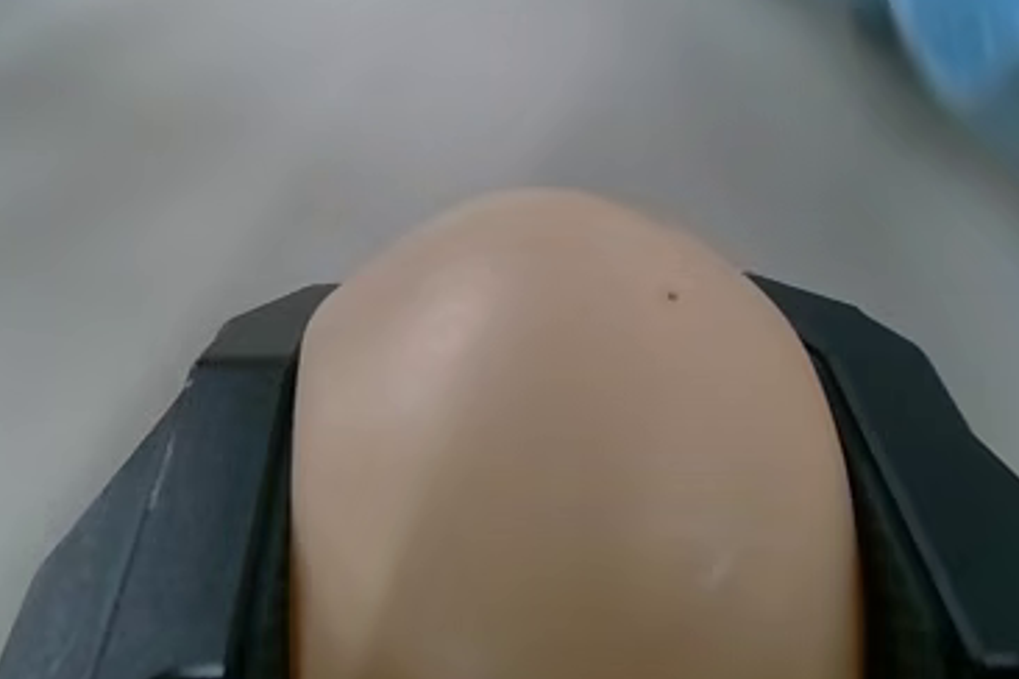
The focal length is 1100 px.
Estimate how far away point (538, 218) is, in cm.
7.4
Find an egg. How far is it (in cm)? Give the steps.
Pixel: (580, 571)
Edges: (293, 544), (853, 544)
Apparent size = 853 − 293 = 560 px
Physical size ≈ 3.2 cm
Distance = focal length × physical size / apparent size = 1100 × 3.2 / 560 = 6.3 cm
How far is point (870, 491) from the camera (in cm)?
6.4
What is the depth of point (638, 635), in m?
0.06
